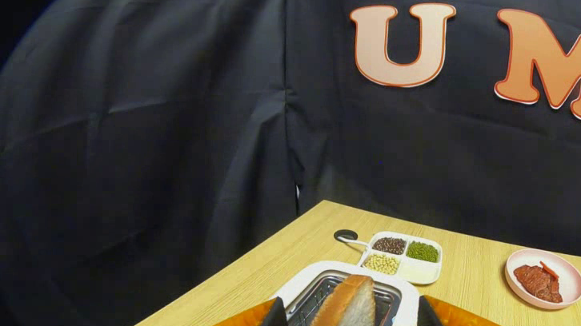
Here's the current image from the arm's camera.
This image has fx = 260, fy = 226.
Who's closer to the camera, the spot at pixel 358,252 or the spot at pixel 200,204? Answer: spot at pixel 358,252
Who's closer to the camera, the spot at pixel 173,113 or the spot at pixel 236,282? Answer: spot at pixel 236,282
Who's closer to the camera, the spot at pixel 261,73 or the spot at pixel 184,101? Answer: spot at pixel 184,101
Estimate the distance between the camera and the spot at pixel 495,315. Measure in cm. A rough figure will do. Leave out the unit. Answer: 26
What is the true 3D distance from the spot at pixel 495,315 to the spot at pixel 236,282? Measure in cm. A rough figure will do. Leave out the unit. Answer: 47
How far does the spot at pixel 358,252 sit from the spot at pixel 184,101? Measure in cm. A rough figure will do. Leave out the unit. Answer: 65
